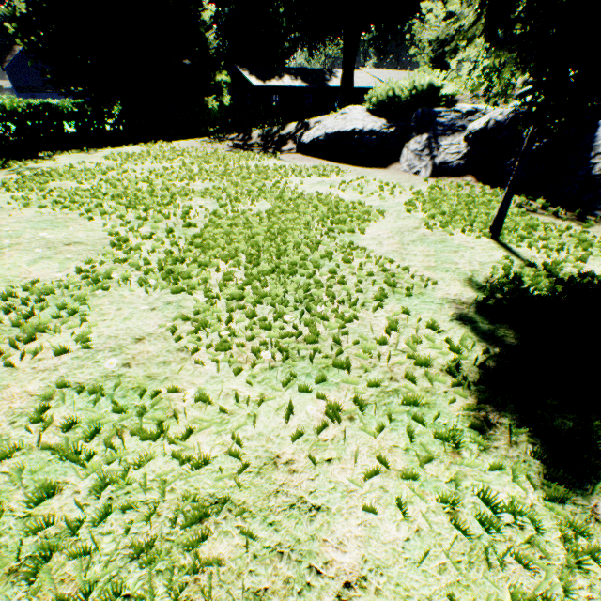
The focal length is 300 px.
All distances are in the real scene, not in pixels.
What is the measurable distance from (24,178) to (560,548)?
10.4 meters

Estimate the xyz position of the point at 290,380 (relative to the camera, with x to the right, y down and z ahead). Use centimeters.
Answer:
(-7, 56, 210)

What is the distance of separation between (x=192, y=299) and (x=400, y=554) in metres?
2.51

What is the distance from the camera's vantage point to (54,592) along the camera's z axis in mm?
1168

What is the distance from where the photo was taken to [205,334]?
8.32 ft

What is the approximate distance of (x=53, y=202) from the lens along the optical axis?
17.6 ft

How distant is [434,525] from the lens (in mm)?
1415

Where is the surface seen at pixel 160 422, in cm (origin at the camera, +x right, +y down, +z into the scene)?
(-84, 73, 180)

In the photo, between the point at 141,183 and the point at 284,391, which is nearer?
the point at 284,391

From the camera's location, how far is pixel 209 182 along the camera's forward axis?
6953 millimetres

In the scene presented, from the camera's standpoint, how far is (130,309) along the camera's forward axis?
9.23 feet

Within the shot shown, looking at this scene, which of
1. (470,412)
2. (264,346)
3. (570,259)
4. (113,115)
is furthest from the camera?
(113,115)

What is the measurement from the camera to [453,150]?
7.40 meters

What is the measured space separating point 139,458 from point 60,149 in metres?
21.6

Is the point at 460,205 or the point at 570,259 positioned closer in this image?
the point at 570,259

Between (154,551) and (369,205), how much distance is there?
5.24m

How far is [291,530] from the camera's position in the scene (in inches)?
54.5

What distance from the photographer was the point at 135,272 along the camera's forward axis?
3.41 meters

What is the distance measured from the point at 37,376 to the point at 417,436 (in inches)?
101

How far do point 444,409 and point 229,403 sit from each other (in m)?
1.39

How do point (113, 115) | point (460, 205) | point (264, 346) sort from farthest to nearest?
1. point (113, 115)
2. point (460, 205)
3. point (264, 346)

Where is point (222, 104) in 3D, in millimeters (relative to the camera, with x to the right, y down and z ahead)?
(-8880, -22173, 34031)

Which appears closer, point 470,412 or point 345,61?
point 470,412
